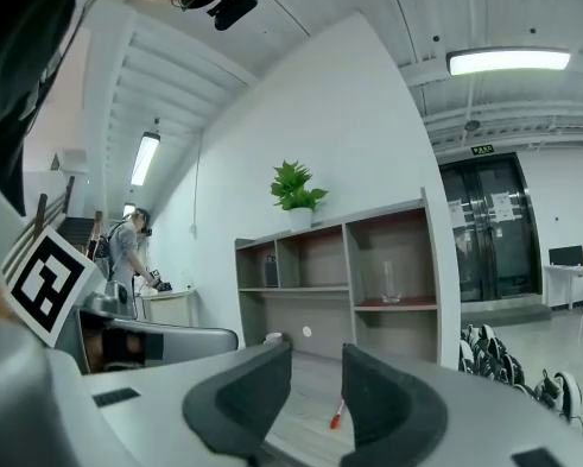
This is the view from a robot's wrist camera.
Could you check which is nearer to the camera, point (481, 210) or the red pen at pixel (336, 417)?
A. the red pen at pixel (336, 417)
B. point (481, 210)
A
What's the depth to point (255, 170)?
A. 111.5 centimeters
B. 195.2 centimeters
A
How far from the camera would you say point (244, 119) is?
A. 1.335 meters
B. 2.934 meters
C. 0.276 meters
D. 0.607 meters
A
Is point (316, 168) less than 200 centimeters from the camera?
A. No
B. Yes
B
